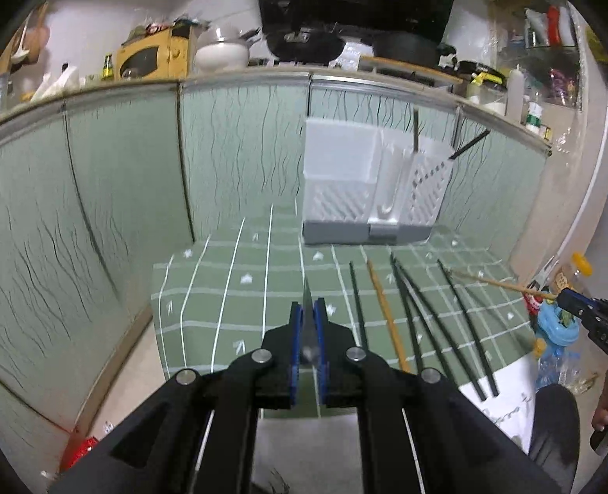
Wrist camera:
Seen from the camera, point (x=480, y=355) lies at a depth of 8.4 in.
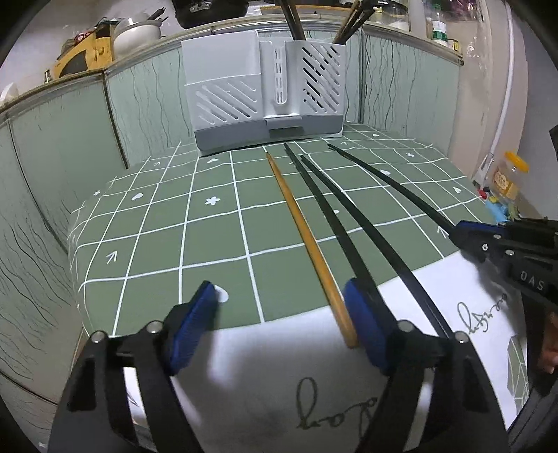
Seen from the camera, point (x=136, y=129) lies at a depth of 23.6 in.
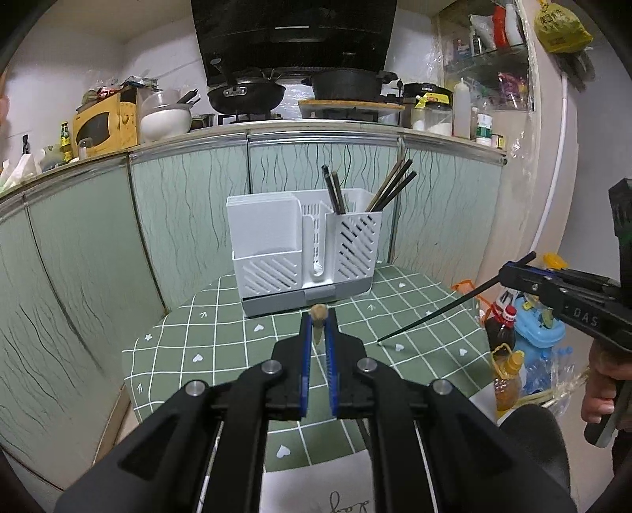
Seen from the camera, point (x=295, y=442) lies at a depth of 8.3 in.
